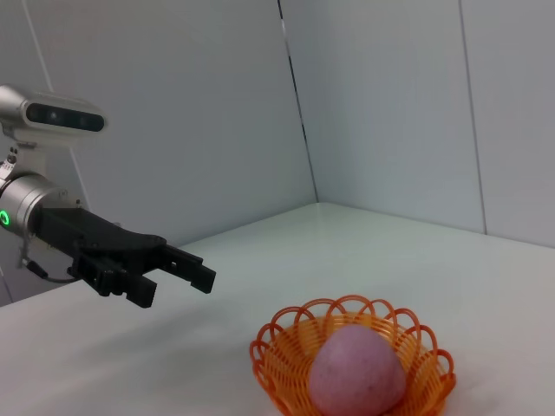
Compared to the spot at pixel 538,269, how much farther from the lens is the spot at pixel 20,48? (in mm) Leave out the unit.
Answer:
204
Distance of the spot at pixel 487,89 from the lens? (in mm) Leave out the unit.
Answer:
616
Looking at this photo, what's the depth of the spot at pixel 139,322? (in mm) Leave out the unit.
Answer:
665
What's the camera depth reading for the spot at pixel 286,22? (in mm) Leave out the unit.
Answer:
967
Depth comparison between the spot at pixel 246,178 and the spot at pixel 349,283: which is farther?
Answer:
spot at pixel 246,178
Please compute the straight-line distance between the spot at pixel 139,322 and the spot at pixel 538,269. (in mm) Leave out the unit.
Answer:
475
